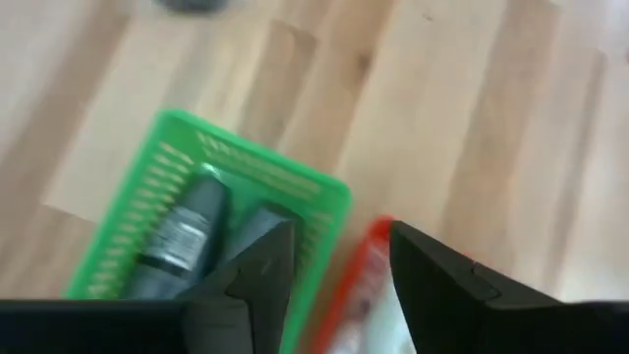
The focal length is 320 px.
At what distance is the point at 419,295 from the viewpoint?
81mm

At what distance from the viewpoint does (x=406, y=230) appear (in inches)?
3.79

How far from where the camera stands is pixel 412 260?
0.279 feet

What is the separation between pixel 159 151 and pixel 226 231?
68 millimetres

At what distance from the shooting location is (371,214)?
0.230 metres

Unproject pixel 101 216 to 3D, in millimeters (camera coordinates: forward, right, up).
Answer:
(208, -142, -24)

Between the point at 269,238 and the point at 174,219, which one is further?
the point at 174,219

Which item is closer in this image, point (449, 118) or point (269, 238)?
point (269, 238)

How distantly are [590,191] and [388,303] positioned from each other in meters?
0.201

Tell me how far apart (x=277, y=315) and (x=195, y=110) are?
18.4 centimetres

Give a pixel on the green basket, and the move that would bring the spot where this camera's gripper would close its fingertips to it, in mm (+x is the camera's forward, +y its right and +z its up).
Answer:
[294,182], offset (83, -23, 18)

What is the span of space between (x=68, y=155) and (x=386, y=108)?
8.81 inches

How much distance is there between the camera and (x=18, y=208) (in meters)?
0.203

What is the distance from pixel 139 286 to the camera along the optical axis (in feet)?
0.586

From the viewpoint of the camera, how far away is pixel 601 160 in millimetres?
257

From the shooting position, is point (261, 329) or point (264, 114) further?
point (264, 114)

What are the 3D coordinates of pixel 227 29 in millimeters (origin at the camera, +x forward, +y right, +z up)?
(233, -65, 110)

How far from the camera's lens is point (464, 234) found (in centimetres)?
23.6
